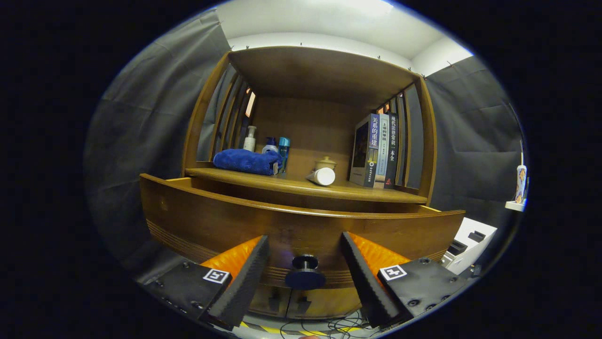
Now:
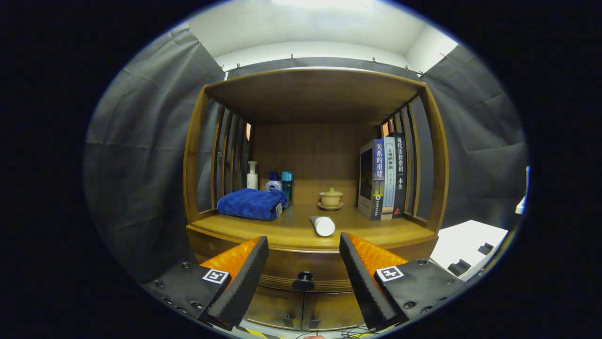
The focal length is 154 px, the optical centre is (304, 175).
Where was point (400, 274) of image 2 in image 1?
on the gripper
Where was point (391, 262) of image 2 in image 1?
on the gripper
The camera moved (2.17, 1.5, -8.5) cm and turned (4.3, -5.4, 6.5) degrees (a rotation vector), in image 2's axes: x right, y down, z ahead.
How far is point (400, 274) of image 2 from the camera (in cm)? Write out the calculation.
Match in image 1: it moves with the camera, so can't triangulate
Estimated depth ≈ 5.6 cm
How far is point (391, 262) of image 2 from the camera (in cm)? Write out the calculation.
Match in image 1: it moves with the camera, so can't triangulate
Estimated depth ≈ 7.8 cm
